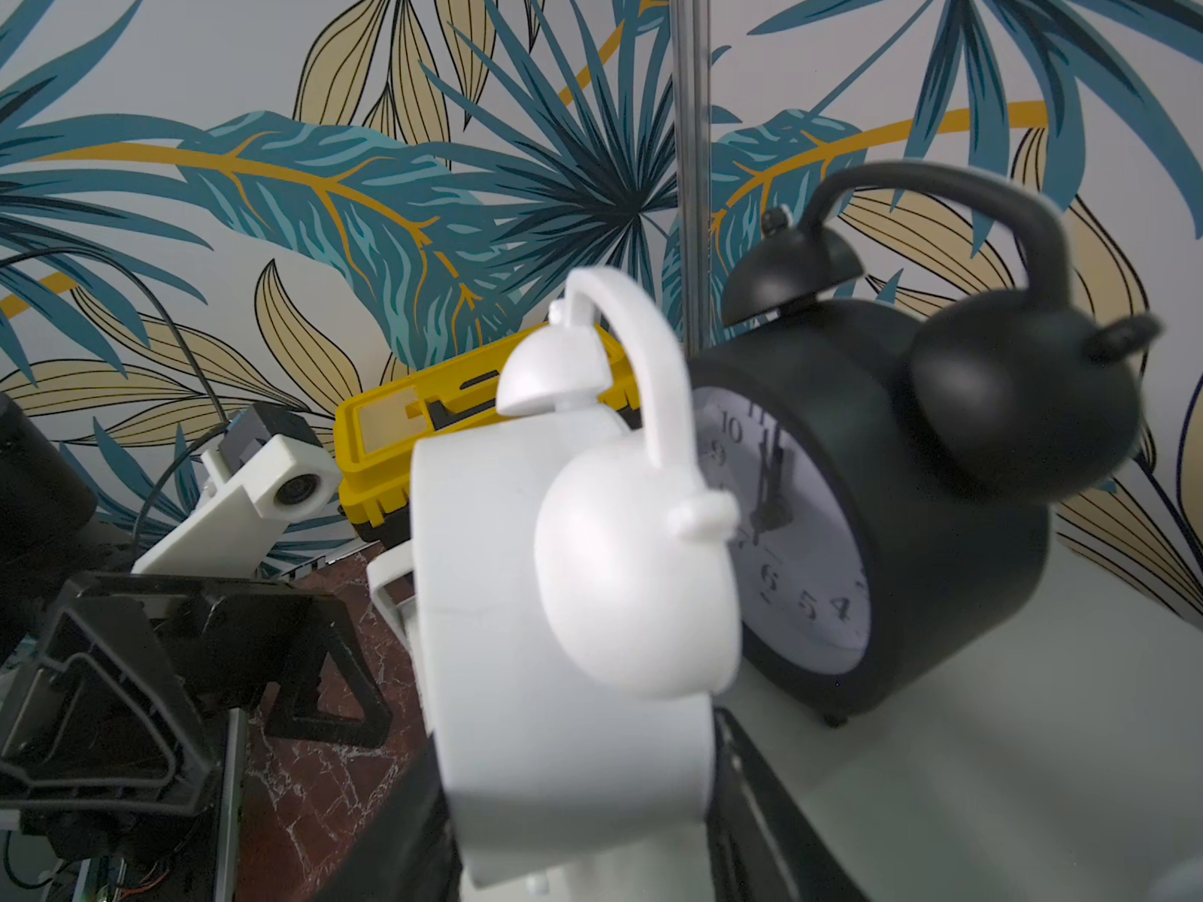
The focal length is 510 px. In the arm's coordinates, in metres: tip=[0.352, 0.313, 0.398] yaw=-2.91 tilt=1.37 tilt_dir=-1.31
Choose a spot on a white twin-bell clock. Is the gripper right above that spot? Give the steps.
White twin-bell clock: pixel (559, 663)
Where the gripper would land: (585, 733)
Gap right in the picture ≈ -0.001 m
Gap up in the picture ≈ -0.003 m
Picture right, in the arm's axes = (cos(yaw), sin(yaw)) = (cos(-2.91), sin(-2.91)) = (-0.973, -0.230)
Picture up, in the arm's axes = (-sin(yaw), cos(yaw)) = (0.230, -0.973)
Move = gap right × picture right + gap up × picture up = -0.001 × (-0.973, -0.230) + (-0.003) × (0.230, -0.973) = (0.000, 0.003) m
New position = tip + move = (0.352, 0.313) + (0.000, 0.003) = (0.352, 0.316) m
Length of the move = √(0.000² + 0.003²) = 0.003 m
Lined up (within 0.02 m)? 0.003 < 0.02, so yes
